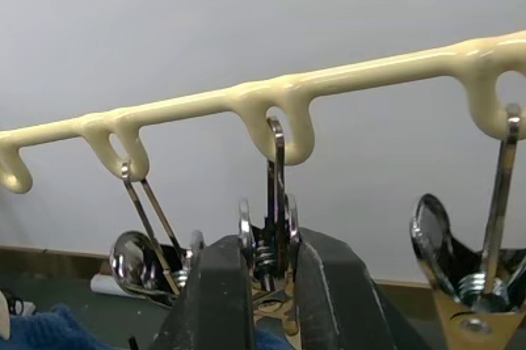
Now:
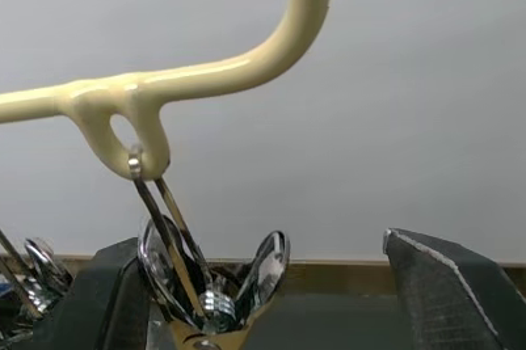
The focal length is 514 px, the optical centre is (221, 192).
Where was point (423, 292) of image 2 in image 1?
on the gripper
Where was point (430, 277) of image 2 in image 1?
on the gripper
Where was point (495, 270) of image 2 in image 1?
on the gripper
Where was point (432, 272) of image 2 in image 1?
on the gripper
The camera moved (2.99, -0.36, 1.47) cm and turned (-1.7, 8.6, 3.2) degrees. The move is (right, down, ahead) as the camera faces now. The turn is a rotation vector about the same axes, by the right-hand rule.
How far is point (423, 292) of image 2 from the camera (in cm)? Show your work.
In image 1: it moves with the camera, so can't triangulate
Estimated depth ≈ 8.9 cm
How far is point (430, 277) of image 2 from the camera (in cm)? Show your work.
In image 1: it moves with the camera, so can't triangulate
Estimated depth ≈ 8.6 cm
